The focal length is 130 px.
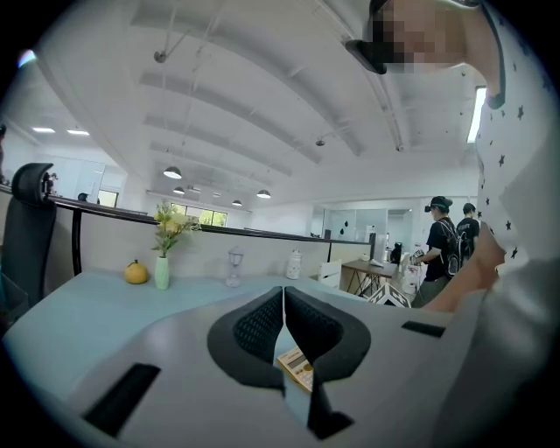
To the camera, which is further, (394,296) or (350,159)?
(350,159)

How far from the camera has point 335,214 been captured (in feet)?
17.64

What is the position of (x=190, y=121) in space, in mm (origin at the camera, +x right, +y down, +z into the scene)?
(-2538, -2852, 2715)

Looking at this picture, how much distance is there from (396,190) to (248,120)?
406.3cm

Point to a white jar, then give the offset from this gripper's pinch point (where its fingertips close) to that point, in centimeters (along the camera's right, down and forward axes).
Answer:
(295, 262), offset (8.1, 19.6, 68.5)

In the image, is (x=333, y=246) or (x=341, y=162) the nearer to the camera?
(x=333, y=246)

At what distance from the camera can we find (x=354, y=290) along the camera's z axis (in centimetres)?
148.7

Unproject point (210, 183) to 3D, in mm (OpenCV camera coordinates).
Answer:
(-2951, -1655, 5028)

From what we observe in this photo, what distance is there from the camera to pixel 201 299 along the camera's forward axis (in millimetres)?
395

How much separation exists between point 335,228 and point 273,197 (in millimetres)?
3180

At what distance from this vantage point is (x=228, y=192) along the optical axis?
17.677ft

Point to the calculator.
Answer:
(297, 368)

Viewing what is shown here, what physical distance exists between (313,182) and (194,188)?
4.80 metres

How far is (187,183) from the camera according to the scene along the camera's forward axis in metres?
4.71

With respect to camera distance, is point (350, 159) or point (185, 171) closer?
point (350, 159)

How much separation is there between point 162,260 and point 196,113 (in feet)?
13.16

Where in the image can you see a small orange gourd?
(135, 272)

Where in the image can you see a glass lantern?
(234,265)

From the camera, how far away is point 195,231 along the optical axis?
565 mm

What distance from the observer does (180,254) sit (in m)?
0.52

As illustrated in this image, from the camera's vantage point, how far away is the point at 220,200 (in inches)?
205.75
